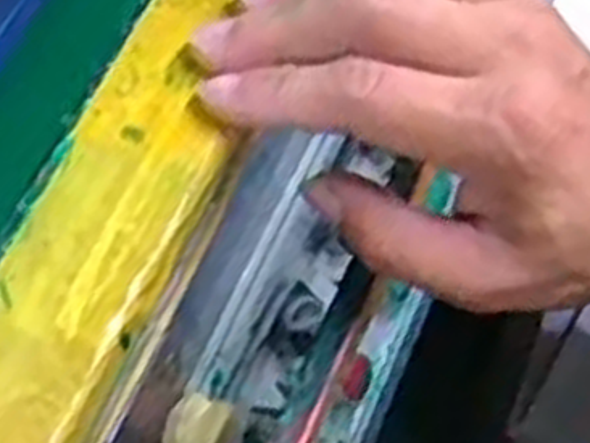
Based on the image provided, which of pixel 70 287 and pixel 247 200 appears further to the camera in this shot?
pixel 247 200

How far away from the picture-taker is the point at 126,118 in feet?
1.15

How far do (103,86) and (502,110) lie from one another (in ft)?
0.37

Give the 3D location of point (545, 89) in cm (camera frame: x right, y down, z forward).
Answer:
(6.7, -3.6, 33.5)

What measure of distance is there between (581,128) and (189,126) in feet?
0.35

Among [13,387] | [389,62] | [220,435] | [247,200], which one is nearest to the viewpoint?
[13,387]

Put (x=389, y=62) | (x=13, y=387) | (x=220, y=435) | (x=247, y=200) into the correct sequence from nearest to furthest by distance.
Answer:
(x=13, y=387)
(x=389, y=62)
(x=220, y=435)
(x=247, y=200)

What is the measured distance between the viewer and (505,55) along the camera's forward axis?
0.34m

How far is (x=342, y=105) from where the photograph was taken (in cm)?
33.0

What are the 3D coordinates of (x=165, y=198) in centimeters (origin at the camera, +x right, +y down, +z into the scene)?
(-3.5, -0.6, 33.8)

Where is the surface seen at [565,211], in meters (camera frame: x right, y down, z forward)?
(0.073, -0.003, 0.337)

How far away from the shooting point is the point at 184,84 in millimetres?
355

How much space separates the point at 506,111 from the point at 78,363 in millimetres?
127

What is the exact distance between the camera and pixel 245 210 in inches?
21.86

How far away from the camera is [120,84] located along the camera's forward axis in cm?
35.6

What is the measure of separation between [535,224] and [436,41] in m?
0.06

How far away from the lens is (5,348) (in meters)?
0.31

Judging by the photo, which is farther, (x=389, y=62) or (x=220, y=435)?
(x=220, y=435)

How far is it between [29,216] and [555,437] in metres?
0.93

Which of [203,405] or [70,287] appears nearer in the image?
[70,287]

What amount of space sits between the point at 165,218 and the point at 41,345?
0.155ft

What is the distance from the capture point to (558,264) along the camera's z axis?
0.35 meters

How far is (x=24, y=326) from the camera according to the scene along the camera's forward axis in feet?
1.04
